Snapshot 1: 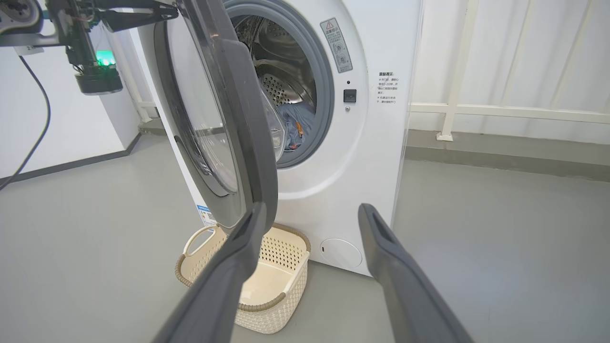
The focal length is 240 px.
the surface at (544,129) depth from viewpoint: 91 cm
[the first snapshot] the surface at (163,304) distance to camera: 54 cm
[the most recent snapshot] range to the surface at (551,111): 83 cm
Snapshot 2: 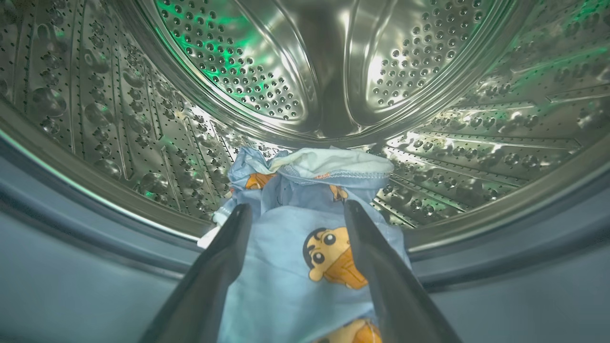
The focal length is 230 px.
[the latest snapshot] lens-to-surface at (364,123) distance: 37 cm
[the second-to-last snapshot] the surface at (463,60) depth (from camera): 84 cm
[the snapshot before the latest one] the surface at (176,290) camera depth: 58 cm
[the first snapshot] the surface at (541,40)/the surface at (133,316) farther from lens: the surface at (541,40)
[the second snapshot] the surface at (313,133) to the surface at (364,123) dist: 9 cm
